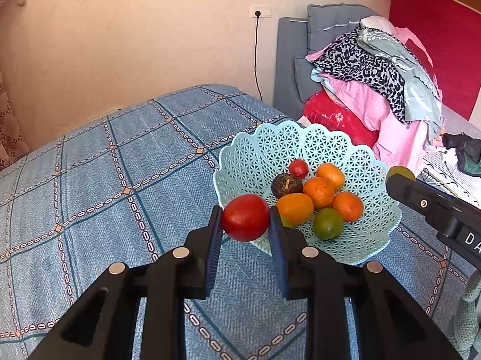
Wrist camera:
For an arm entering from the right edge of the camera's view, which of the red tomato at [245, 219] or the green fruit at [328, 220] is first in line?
the green fruit
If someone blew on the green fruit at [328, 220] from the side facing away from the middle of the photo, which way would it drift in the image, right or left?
left
